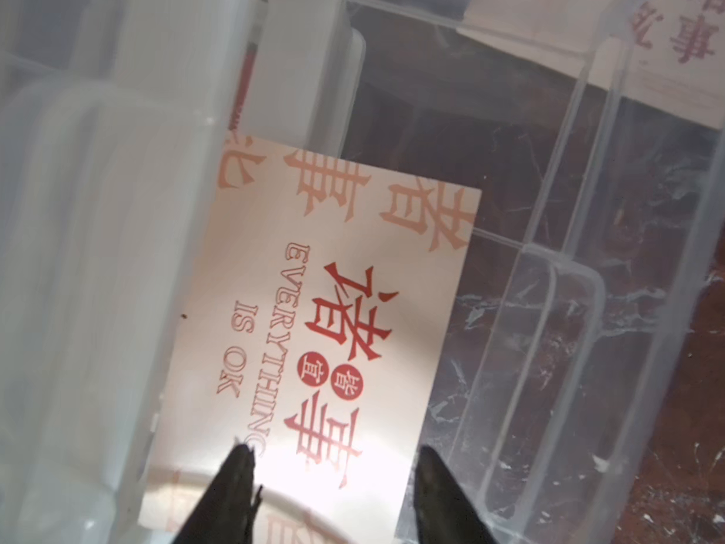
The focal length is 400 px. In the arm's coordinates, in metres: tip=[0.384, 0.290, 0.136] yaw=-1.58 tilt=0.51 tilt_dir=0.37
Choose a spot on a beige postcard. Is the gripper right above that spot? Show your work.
Beige postcard: at (327, 344)
Going straight down, the gripper lands at: (358, 391)
Error right in the picture: about -0.012 m
Error up in the picture: about 0.014 m
Picture right, in the arm's axes = (cos(yaw), sin(yaw)) = (cos(-1.58), sin(-1.58)) = (-0.009, -1.000)
Picture up, in the arm's axes = (-sin(yaw), cos(yaw)) = (1.000, -0.009)
Move = error right * picture right + error up * picture up = -0.012 * (-0.009, -1.000) + 0.014 * (1.000, -0.009) = (0.014, 0.012) m
Goal = tip + move = (0.384, 0.290) + (0.014, 0.012) = (0.398, 0.302) m
Distance to move = sqrt(0.014^2 + 0.012^2) = 0.018 m
Lined up (within 0.02 m)? 0.018 < 0.02, so yes
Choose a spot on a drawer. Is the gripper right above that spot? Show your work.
Drawer: at (664, 258)
Going straight down, the gripper lands at: (358, 391)
Error right in the picture: about 0.137 m
Error up in the picture: about 0.042 m
Picture right, in the arm's axes = (cos(yaw), sin(yaw)) = (cos(-1.58), sin(-1.58)) = (-0.009, -1.000)
Picture up, in the arm's axes = (-sin(yaw), cos(yaw)) = (1.000, -0.009)
Move = error right * picture right + error up * picture up = 0.137 * (-0.009, -1.000) + 0.042 * (1.000, -0.009) = (0.041, -0.137) m
Goal = tip + move = (0.384, 0.290) + (0.041, -0.137) = (0.425, 0.153) m
Distance to move = sqrt(0.041^2 + (-0.137)^2) = 0.143 m
Lined up (within 0.02 m)? 0.143 >= 0.02, so no
